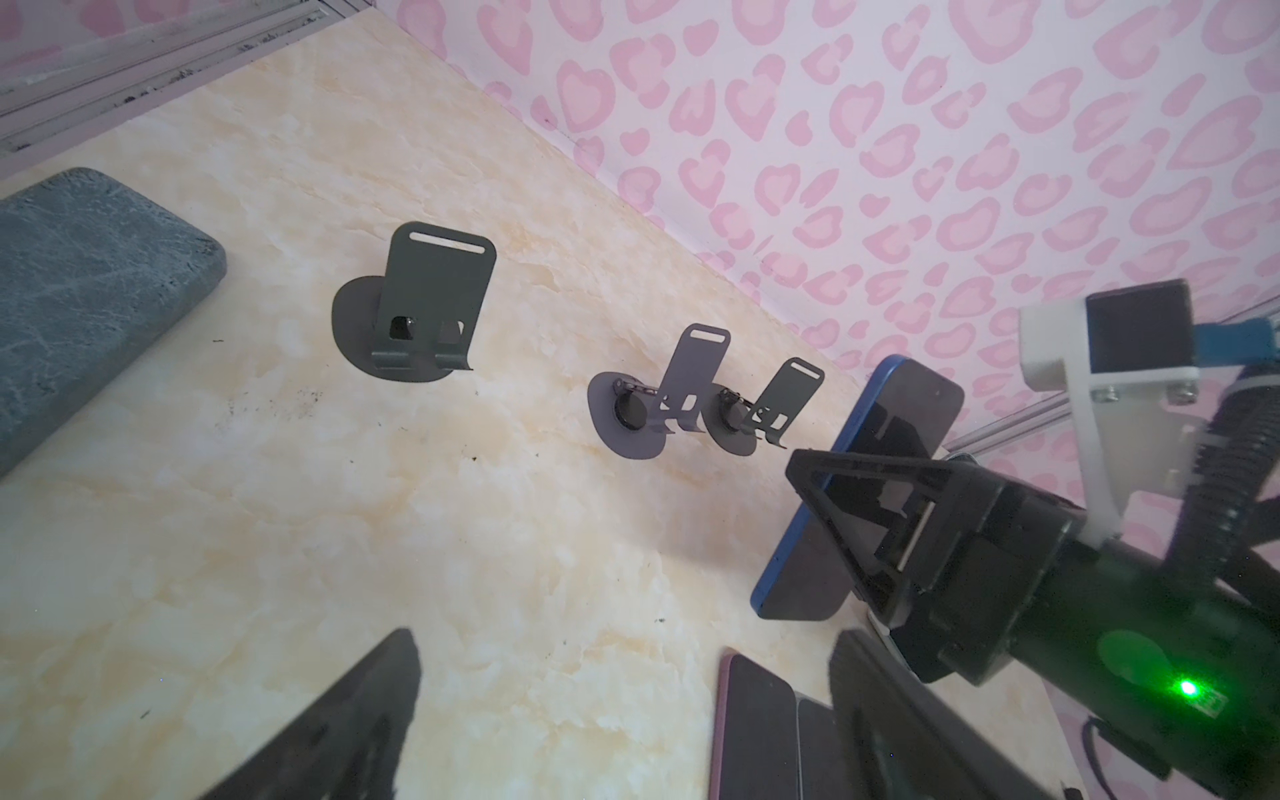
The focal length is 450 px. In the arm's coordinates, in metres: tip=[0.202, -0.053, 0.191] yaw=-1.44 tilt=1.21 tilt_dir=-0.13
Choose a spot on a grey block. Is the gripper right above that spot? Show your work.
Grey block: pixel (109, 268)
Where the gripper would land: (395, 724)
Error right in the image ≈ -0.178 m
Error up in the image ≈ 0.155 m
Image right, in the arm's axes = (cos(yaw), sin(yaw)) = (cos(-1.44), sin(-1.44)) = (0.130, -0.991)
Image up, in the arm's axes = (-sin(yaw), cos(yaw)) = (0.991, 0.130)
Move = error right × image right + error up × image up = -0.178 × (0.130, -0.991) + 0.155 × (0.991, 0.130) = (0.130, 0.197) m
Target = tip + move = (0.202, -0.053) + (0.130, 0.197) = (0.332, 0.144) m
Distance to move = √(0.130² + 0.197²) = 0.236 m
Lined up (within 0.02 m)? 0.236 ≥ 0.02, so no
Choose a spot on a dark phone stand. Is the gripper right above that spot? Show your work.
Dark phone stand: pixel (793, 385)
Where the gripper would land: (395, 724)
Error right in the image ≈ 0.263 m
Error up in the image ≈ 0.253 m
Image right, in the arm's axes = (cos(yaw), sin(yaw)) = (cos(-1.44), sin(-1.44)) = (0.130, -0.991)
Image up, in the arm's axes = (-sin(yaw), cos(yaw)) = (0.991, 0.130)
Move = error right × image right + error up × image up = 0.263 × (0.130, -0.991) + 0.253 × (0.991, 0.130) = (0.285, -0.228) m
Target = tip + move = (0.202, -0.053) + (0.285, -0.228) = (0.487, -0.281) m
Distance to move = √(0.285² + (-0.228)²) = 0.365 m
Lined up (within 0.02 m)? 0.365 ≥ 0.02, so no
